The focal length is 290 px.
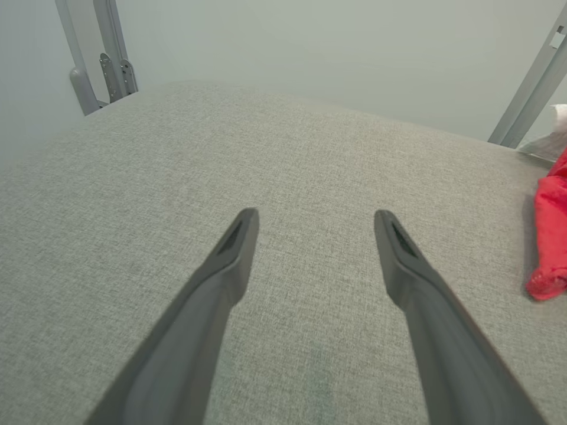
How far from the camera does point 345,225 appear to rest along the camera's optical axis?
22.0 centimetres

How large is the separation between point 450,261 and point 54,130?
2.742 feet

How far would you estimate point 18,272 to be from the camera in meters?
0.183

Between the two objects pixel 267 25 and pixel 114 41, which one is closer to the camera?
pixel 267 25

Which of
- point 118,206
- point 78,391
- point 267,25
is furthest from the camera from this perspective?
point 267,25

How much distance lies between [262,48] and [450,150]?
519mm

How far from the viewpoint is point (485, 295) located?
0.604 ft

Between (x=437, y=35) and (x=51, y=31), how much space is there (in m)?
0.800

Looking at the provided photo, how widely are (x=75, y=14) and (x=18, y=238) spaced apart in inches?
28.45

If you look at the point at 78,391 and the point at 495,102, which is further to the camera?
the point at 495,102

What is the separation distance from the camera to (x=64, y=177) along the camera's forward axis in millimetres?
246

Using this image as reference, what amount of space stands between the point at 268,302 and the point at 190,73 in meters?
0.748

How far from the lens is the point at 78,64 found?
2.245 feet

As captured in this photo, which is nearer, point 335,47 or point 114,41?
point 335,47

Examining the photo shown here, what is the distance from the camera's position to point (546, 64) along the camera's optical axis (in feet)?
1.672

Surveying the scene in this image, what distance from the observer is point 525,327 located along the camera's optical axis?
0.170 m

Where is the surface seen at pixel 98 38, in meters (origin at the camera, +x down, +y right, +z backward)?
(-0.450, -0.478, -0.742)

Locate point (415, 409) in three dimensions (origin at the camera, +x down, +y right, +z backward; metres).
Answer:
(0.100, 0.067, -0.142)

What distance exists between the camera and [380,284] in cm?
18.7

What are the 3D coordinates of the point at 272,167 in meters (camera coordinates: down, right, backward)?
(-0.041, -0.010, -0.266)

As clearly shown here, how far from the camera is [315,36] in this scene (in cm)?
61.2

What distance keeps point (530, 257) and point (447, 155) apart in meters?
0.148

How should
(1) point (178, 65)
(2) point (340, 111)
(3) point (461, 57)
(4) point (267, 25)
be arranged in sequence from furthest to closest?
(1) point (178, 65) → (4) point (267, 25) → (3) point (461, 57) → (2) point (340, 111)
